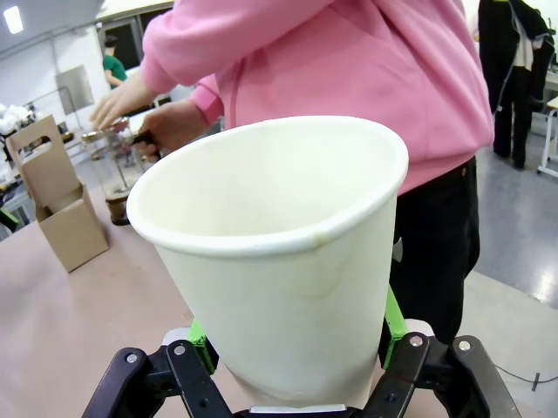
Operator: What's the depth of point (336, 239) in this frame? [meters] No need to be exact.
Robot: 0.06 m.
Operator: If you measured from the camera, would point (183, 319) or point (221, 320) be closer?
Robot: Point (221, 320).
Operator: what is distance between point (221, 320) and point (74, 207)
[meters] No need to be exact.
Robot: 0.42 m.
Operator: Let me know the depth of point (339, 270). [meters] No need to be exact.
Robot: 0.07 m.
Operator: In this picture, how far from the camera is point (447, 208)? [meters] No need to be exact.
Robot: 0.35 m.
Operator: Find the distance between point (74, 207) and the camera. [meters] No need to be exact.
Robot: 0.39 m.
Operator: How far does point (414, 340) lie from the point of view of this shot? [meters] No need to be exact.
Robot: 0.09 m.
